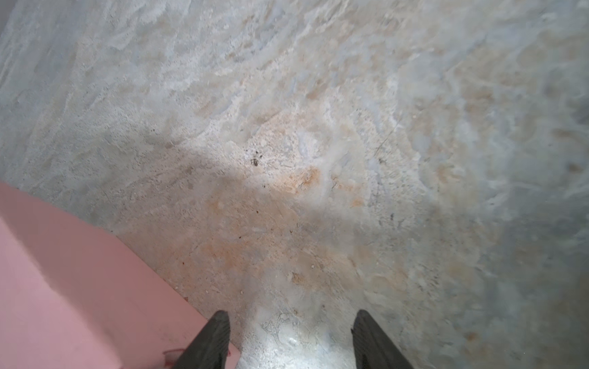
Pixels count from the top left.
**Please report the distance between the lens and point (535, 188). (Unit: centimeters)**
~12.4 centimeters.

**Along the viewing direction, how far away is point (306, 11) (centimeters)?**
~19.2 centimeters.

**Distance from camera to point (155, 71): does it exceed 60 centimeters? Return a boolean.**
False

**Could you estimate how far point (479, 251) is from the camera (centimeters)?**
~12.3 centimeters.

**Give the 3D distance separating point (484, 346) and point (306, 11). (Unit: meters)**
~0.237 meters.

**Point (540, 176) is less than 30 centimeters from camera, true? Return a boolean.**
True

